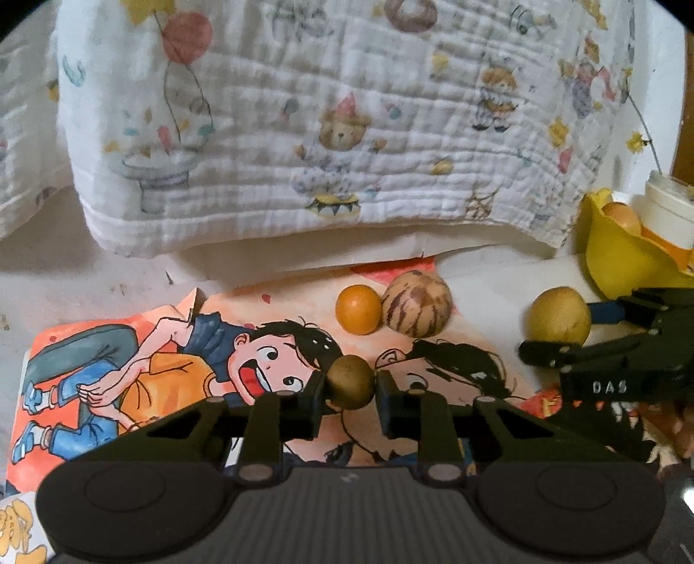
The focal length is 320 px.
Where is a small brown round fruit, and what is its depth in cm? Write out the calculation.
Position in the image: (350, 378)
Opposite edges: (349, 354), (352, 410)
Size in the image = sqrt((352 - 349)**2 + (410 - 354)**2) = 56 px
Real size ~ 2.9 cm
Depth = focal length * real size / size in the image = 320 * 2.9 / 56 = 16.6 cm
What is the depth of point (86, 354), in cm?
17.9
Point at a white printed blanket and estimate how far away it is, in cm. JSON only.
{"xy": [347, 130], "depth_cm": 16.7}
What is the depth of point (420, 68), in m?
0.157
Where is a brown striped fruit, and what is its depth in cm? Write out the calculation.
Position in the image: (417, 309)
Opposite edges: (382, 304), (453, 304)
Size in the image = 453 - 382 = 71 px
Real size ~ 5.2 cm
Depth = focal length * real size / size in the image = 320 * 5.2 / 71 = 23.4 cm
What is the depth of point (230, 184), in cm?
14.0
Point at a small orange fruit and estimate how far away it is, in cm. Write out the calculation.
Position in the image: (358, 309)
Opposite edges: (359, 284), (359, 335)
Size in the image = 335 - 284 = 51 px
Real size ~ 3.6 cm
Depth = focal length * real size / size in the image = 320 * 3.6 / 51 = 22.6 cm
